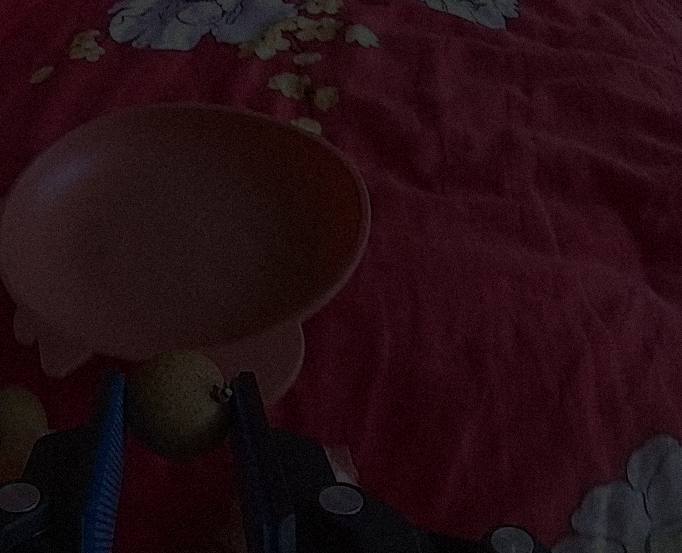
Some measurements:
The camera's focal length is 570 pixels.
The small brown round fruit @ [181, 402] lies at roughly eleven centimetres from the camera.
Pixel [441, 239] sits twenty-three centimetres from the camera.
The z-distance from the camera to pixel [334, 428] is eighteen centimetres.
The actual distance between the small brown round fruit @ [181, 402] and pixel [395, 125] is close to twenty centimetres.
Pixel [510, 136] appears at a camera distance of twenty-seven centimetres.
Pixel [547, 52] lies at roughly thirty-one centimetres from the camera.
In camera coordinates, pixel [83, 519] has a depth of seven centimetres.
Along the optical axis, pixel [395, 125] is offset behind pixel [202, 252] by four centimetres.
